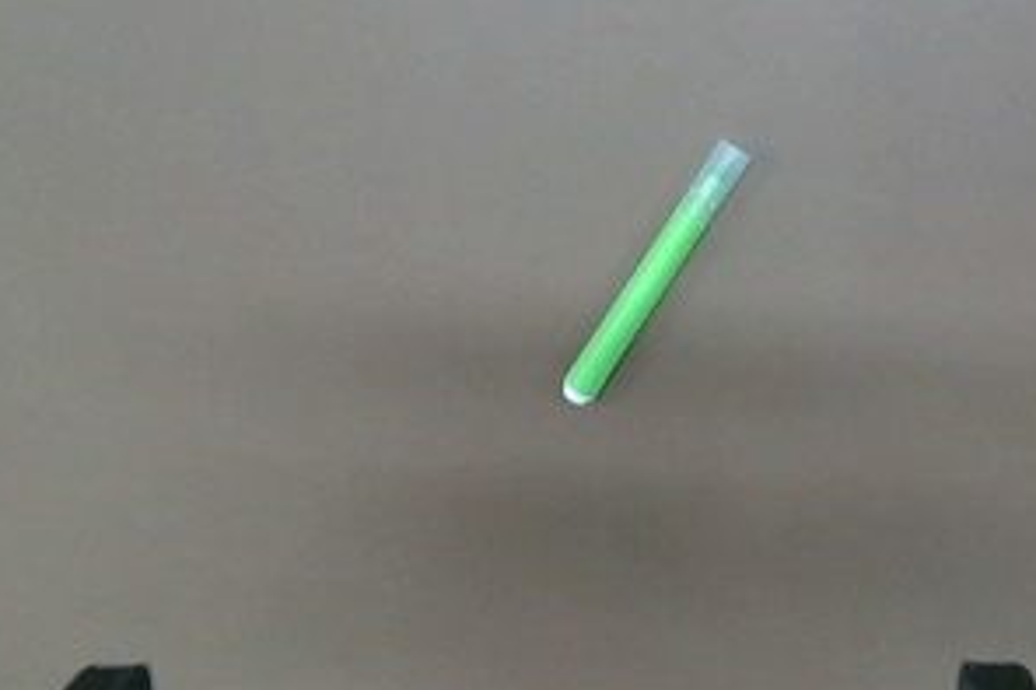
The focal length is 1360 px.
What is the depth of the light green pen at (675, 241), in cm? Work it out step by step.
Real size ≈ 13.2 cm
Endpoints: (571, 402), (737, 147)
Size in the image = √((737 - 571)² + (402 - 147)²) = 304 px
Distance = focal length × real size / size in the image = 1360 × 13.2 / 304 = 59.1 cm
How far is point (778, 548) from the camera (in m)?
0.601
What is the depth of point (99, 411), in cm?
61.5
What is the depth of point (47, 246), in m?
0.608
